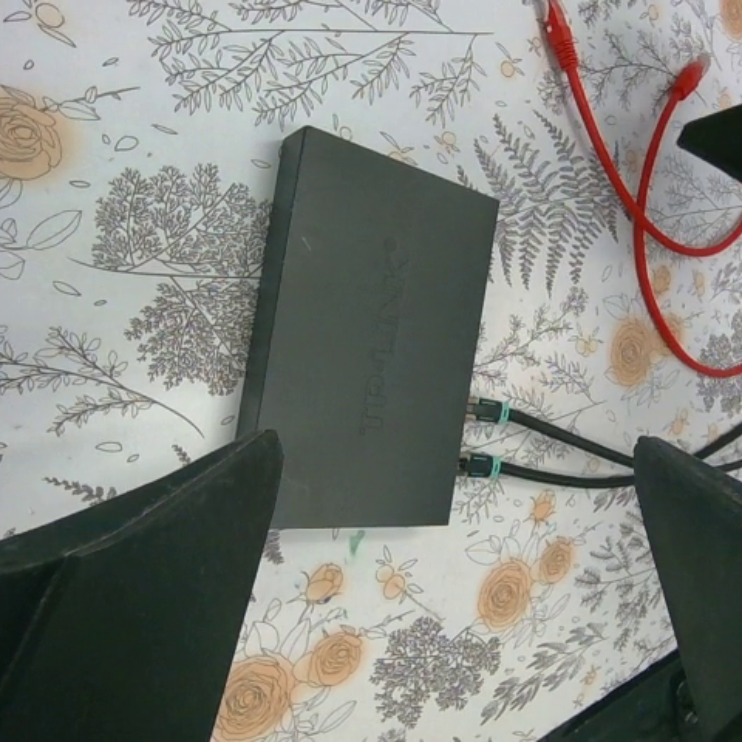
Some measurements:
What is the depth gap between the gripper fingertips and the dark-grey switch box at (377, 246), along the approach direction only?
I'd say 12.3 cm.

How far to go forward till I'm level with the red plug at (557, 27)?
27.2 cm.

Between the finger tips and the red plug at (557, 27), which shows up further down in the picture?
In the picture, the finger tips appear further down.

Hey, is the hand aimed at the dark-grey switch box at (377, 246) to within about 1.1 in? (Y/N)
N

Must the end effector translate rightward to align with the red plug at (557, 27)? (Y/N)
Y

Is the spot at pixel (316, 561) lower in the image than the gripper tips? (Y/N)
Y.

